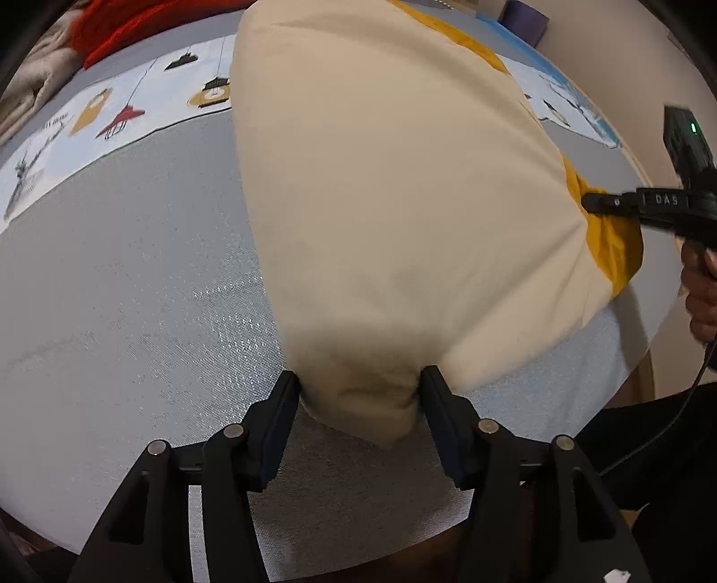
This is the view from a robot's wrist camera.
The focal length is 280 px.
Question: Which lies at the greater depth: point 335,201 or point 550,133?
Answer: Point 550,133

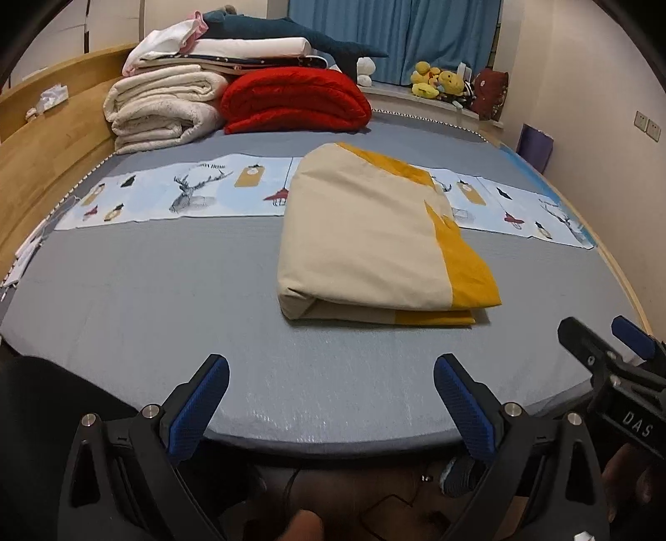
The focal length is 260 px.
Question: Which lies at the greater depth: point 247,113 or point 418,186?
Answer: Point 247,113

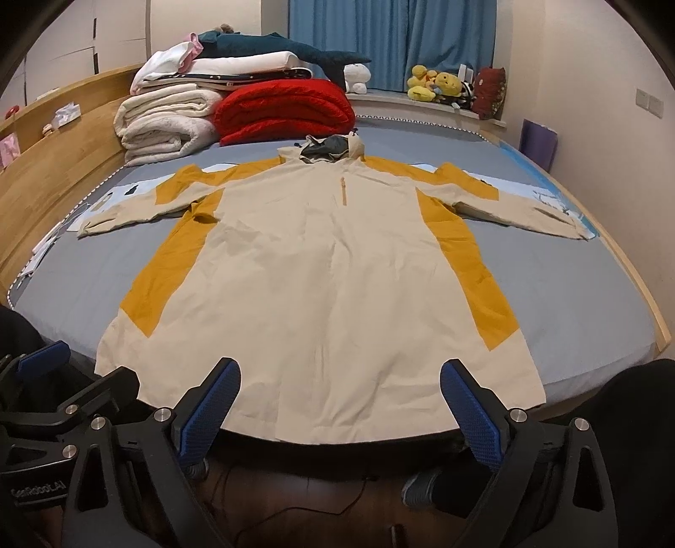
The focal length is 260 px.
Question: Which lies at the greater depth: point 468,412 or point 342,83?
Answer: Point 342,83

